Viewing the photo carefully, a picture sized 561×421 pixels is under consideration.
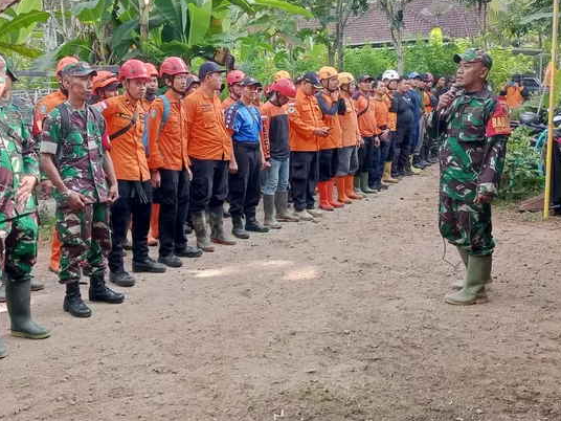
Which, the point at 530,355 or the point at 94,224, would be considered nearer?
the point at 530,355

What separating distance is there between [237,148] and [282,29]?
18.7 ft

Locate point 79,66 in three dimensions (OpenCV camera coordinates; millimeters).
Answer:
(-1552, -1109, 5143)

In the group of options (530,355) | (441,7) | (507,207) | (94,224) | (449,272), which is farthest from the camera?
(441,7)

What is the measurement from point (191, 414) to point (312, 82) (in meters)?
6.61

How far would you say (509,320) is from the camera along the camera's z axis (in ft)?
17.2

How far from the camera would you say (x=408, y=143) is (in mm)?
13799

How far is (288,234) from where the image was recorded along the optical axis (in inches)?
346

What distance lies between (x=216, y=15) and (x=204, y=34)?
3.11 ft

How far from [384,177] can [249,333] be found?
9006 mm

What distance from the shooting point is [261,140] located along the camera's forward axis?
8895mm

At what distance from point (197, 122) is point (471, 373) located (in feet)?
14.6

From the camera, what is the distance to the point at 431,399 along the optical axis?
3863 millimetres

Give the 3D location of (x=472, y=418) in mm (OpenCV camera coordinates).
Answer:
(1013, 1097, 3641)

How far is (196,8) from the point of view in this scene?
9658 millimetres

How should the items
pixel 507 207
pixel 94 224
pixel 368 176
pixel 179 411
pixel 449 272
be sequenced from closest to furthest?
1. pixel 179 411
2. pixel 94 224
3. pixel 449 272
4. pixel 507 207
5. pixel 368 176

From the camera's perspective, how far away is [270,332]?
16.4 ft

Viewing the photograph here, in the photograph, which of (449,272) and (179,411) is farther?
(449,272)

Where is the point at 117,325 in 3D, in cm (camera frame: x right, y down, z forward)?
(-127, 89, 526)

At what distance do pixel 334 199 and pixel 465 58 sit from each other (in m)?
5.93

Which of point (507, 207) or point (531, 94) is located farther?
point (531, 94)

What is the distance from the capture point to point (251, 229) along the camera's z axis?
8983 millimetres

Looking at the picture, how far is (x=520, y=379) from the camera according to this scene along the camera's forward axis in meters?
4.14
